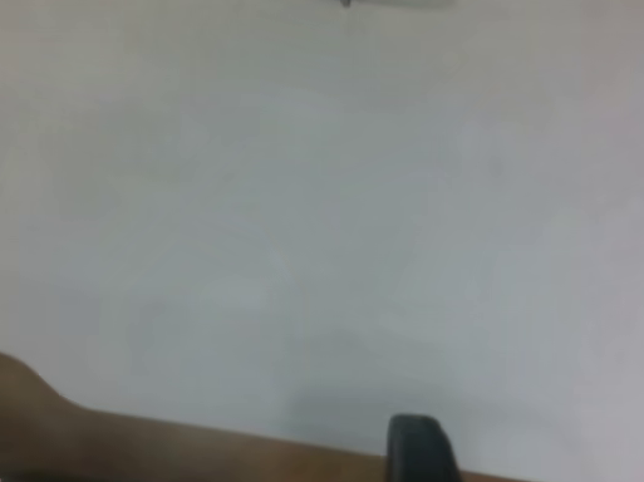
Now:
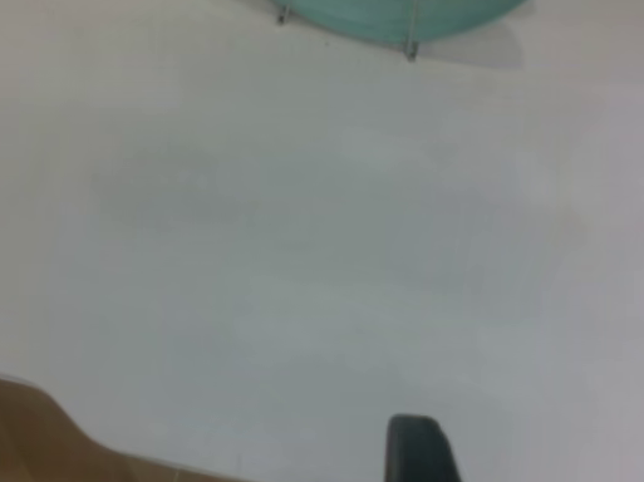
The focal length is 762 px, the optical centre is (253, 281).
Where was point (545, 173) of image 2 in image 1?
[477, 120]
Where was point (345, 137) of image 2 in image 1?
[286, 94]
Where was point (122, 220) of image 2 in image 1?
[77, 193]
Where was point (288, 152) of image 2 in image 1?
[231, 114]
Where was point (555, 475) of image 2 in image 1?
[482, 403]
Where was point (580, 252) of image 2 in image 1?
[508, 197]
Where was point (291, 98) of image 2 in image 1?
[231, 56]
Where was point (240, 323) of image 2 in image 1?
[196, 286]
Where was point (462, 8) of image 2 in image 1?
out of view
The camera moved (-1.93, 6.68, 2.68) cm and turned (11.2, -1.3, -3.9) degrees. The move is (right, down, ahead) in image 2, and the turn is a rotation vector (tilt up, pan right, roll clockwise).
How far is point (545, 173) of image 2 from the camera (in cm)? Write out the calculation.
Same point in image 1: (477, 120)
Lens distortion: small
With the camera's turn undone = (477, 120) rotated by (-11.2, 1.3, 3.9) degrees = (497, 286)
Parallax in y = 286 - 173 = 113 px
Pixels from centre = 286 - 281 = 5 px
Depth = (focal length × move down - pixels from centre × move ahead) / parallax = (762 × 6.68 - 5 × 2.68) / 113 = (5090.16 - 13.4) / 113 = 5076.76 / 113 = 44.9 cm
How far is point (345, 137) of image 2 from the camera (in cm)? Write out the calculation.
Same point in image 1: (286, 94)
Lens distortion: small
With the camera's turn undone = (286, 94) rotated by (-11.2, 1.3, 3.9) degrees = (310, 249)
Parallax in y = 249 - 137 = 112 px
Pixels from centre = 249 - 281 = -32 px
Depth = (focal length × move down - pixels from centre × move ahead) / parallax = (762 × 6.68 - (-32) × 2.68) / 112 = (5090.16 - (-85.76)) / 112 = 5175.92 / 112 = 46.2 cm
